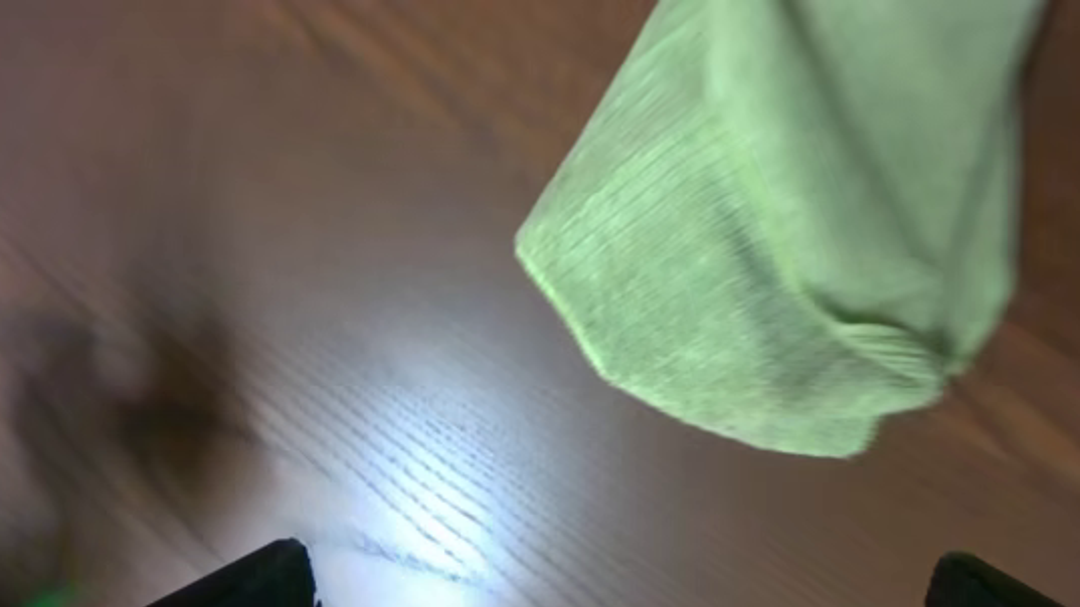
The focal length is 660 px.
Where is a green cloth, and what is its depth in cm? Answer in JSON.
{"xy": [767, 234], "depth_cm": 28.1}
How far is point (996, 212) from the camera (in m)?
0.267
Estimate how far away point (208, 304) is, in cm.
32.6
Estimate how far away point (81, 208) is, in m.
0.332
